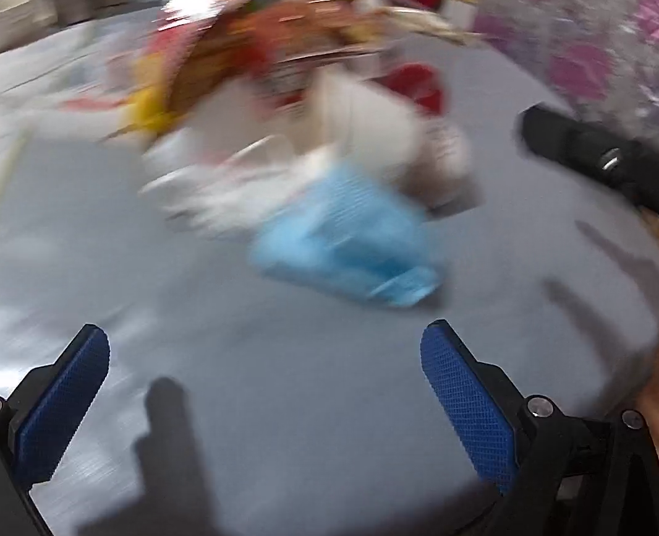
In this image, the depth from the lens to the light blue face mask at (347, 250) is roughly 14.7 cm.
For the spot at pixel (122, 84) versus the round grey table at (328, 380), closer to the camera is the round grey table at (328, 380).
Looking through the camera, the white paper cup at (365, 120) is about 17.0 cm away.
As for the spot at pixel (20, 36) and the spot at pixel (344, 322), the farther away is the spot at pixel (20, 36).
